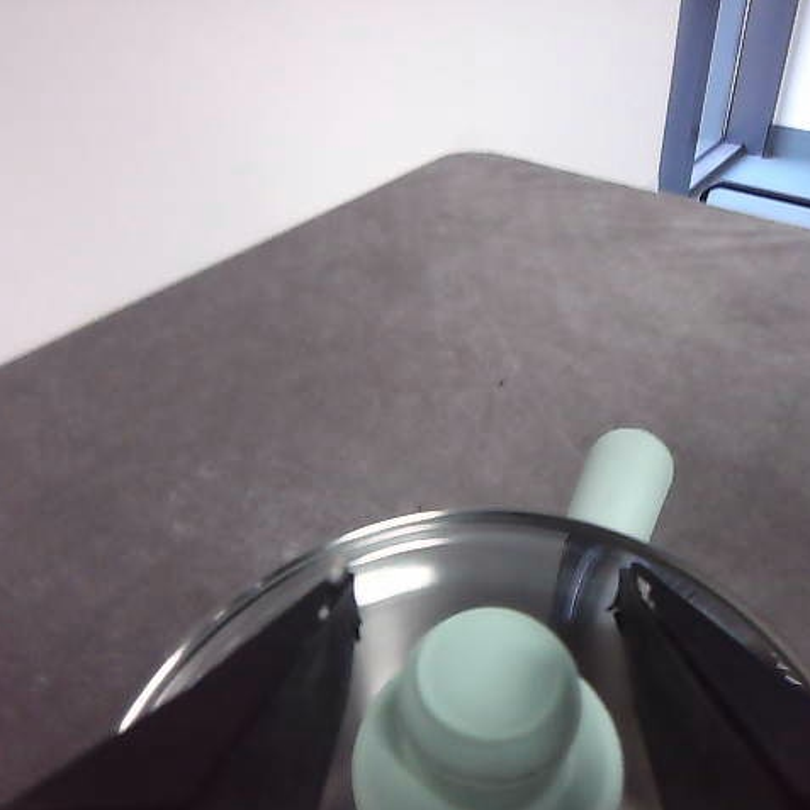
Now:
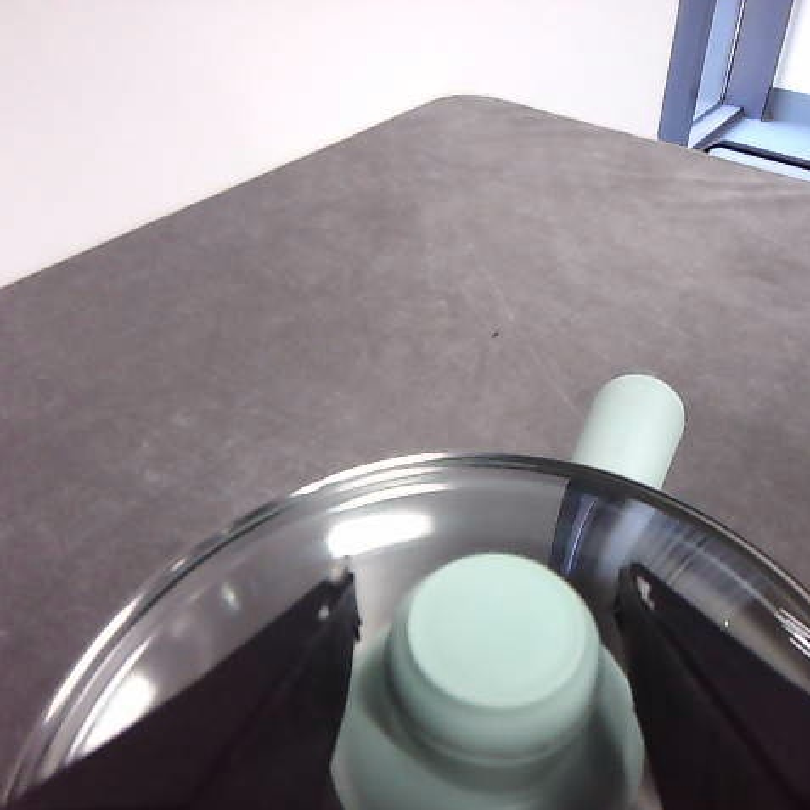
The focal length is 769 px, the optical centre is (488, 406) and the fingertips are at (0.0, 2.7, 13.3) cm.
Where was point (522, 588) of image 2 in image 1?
[514, 639]
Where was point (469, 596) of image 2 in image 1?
[468, 645]
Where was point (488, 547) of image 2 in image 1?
[487, 600]
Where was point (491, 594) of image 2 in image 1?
[486, 643]
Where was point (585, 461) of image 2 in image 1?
[579, 515]
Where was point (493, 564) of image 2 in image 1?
[489, 617]
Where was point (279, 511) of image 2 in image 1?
[302, 567]
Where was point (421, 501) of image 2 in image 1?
[429, 554]
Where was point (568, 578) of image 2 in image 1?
[563, 624]
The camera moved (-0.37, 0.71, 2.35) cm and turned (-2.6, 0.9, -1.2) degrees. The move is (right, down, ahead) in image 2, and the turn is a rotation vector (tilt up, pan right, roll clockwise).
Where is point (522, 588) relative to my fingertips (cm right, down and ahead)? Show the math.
In image 1: (514, 639)
Lens distortion: small
With the camera's turn undone = (514, 639) rotated by (2.6, -0.9, 1.2) degrees = (497, 602)
Shift in x = 497 - 522 = -25 px
Pixels from centre = 497 - 488 = 9 px
Depth = (focal length * move right - pixels from centre * move ahead) / shift = (769 * (-0.37) - 9 * 2.35) / (-25) = (-284.53 - 21.15) / (-25) = -305.68 / (-25) = 12.2 cm
Right of the camera = (x - centre x) * depth / focal length = (522 - 488) * 12.2 / 769 = 0.5 cm
Down from the camera = (y - centre y) * depth / focal length = (588 - 406) * 12.2 / 769 = 2.9 cm
From the fingertips = (right, down, depth) - fingertips = (0.5, 2.9, 12.2) - (0.0, 2.7, 13.3) = (0.5, 0.2, -1.1) cm
Between the fingers? yes
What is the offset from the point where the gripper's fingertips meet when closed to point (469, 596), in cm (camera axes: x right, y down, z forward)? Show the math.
In image 1: (468, 645)
Lens distortion: small
With the camera's turn undone = (468, 645) rotated by (2.6, -0.9, 1.2) degrees = (452, 607)
Shift in x = 452 - 469 = -17 px
Pixels from centre = 452 - 488 = -36 px
Depth = (focal length * move right - pixels from centre * move ahead) / shift = (769 * (-0.37) - (-36) * 2.35) / (-17) = (-284.53 - (-84.6)) / (-17) = -199.93 / (-17) = 11.8 cm
Right of the camera = (x - centre x) * depth / focal length = (469 - 488) * 11.8 / 769 = -0.3 cm
Down from the camera = (y - centre y) * depth / focal length = (596 - 406) * 11.8 / 769 = 2.9 cm
From the fingertips = (right, down, depth) - fingertips = (-0.3, 2.9, 11.8) - (0.0, 2.7, 13.3) = (-0.3, 0.2, -1.5) cm
Between the fingers? yes
